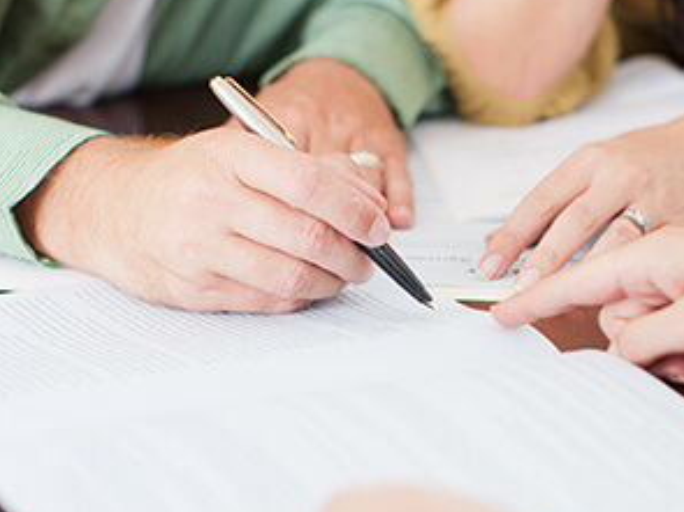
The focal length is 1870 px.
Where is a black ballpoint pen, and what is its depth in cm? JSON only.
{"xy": [286, 140], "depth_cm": 73.5}
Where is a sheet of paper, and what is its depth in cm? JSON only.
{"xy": [437, 436], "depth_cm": 58.7}
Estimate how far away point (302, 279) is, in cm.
70.4
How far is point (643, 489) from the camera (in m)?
0.576
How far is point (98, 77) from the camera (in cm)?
107.1
